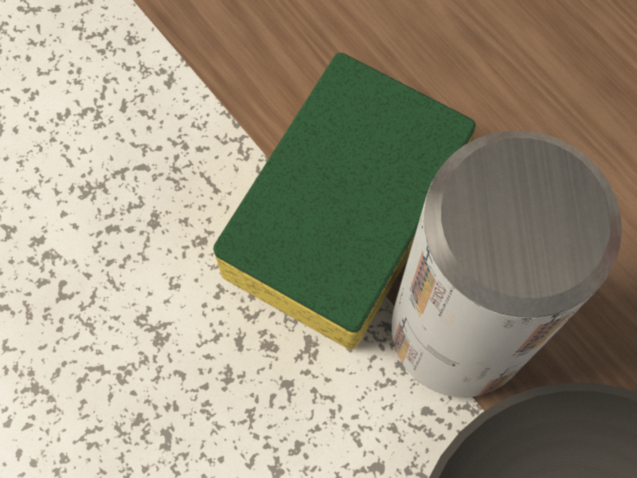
depth of the surface at [484, 155]
Tell me briefly.
Answer: Approximately 0.279 meters.
How do the sponge at [341, 200] and the can at [502, 259] compare, which is closer to the camera? Tell me briefly.
Answer: Going with the can.
Would you say the surface at [462, 383] sits under 0.15 meters away from the camera? Return a boolean.
Answer: false
Estimate the distance from the camera to the surface at [539, 112]. Tell me briefly.
Answer: Approximately 0.430 meters.
